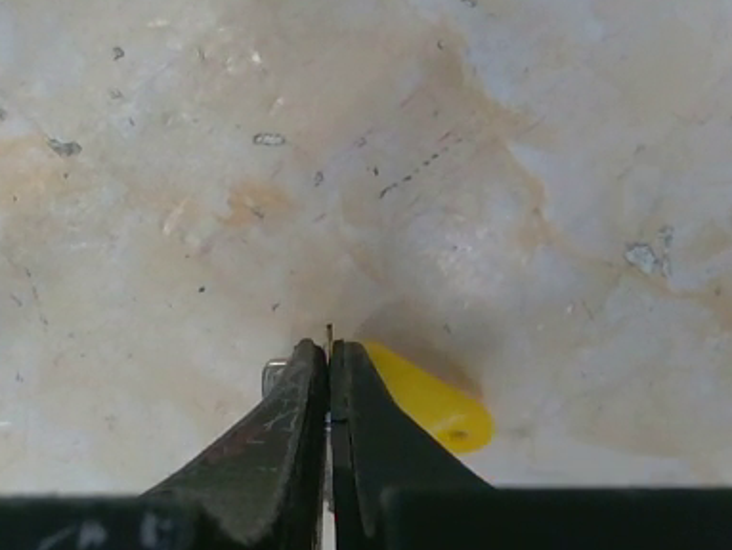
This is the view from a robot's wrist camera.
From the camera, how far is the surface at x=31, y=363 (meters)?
0.169 meters, roughly.
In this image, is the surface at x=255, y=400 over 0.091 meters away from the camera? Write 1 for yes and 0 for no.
1
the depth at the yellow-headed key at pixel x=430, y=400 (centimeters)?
Roughly 16.9 centimeters from the viewpoint.
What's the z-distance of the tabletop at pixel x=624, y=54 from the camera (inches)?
The depth is 6.0 inches.
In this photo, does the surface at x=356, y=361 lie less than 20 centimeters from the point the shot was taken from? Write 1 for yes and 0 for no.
1
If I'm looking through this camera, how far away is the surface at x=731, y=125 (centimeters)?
I'd say 15.9 centimeters.
